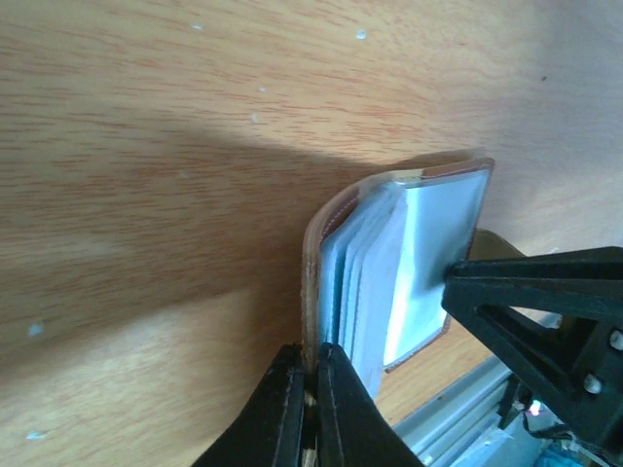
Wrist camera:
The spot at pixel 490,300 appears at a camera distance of 16.2 cm.
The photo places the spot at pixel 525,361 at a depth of 15.8 cm.
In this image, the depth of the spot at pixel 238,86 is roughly 9.4 cm.
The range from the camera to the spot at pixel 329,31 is 10.6 cm.
